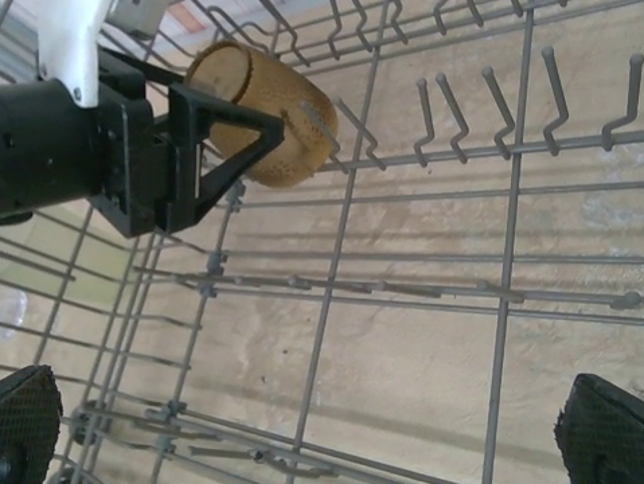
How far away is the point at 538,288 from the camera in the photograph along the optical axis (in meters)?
0.30

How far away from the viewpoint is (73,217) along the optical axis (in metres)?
0.61

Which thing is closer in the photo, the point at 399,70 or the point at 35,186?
the point at 35,186

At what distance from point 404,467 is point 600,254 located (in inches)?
6.37

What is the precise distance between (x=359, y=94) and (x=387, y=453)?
0.28 meters

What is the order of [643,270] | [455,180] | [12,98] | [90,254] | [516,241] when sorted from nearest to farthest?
[12,98] → [643,270] → [516,241] → [455,180] → [90,254]

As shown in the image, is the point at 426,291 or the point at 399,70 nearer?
the point at 426,291

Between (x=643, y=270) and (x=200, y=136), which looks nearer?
(x=200, y=136)

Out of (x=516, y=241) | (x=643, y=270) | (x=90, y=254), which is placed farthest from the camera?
(x=90, y=254)

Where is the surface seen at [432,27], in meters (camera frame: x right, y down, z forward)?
(0.082, -0.159, 0.389)

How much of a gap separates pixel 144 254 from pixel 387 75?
0.27 metres

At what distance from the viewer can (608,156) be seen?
1.018ft

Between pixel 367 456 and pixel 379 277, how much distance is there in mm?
112

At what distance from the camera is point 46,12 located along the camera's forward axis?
0.741ft

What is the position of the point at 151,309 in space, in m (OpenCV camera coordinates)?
(-0.154, 0.061, 0.474)

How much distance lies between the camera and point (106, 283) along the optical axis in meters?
0.48

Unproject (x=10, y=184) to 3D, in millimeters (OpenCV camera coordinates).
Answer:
(-129, -23, 212)

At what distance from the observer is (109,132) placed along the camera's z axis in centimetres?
22.2

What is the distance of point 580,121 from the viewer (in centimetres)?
32.8

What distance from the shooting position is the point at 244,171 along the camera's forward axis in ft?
0.92

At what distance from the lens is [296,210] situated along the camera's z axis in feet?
1.40

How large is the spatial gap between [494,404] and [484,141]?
17.8cm

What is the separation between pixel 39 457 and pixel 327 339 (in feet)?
0.93
